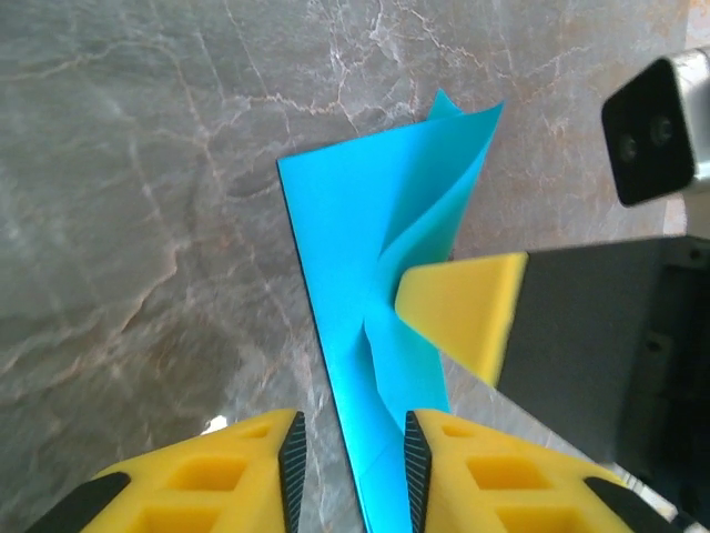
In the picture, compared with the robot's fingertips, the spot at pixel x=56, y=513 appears lower.
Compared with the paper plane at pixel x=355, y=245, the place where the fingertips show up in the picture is lower.
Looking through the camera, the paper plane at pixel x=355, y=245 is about 0.121 m away.
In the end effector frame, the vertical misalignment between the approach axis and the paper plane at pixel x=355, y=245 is 0.024 m up.
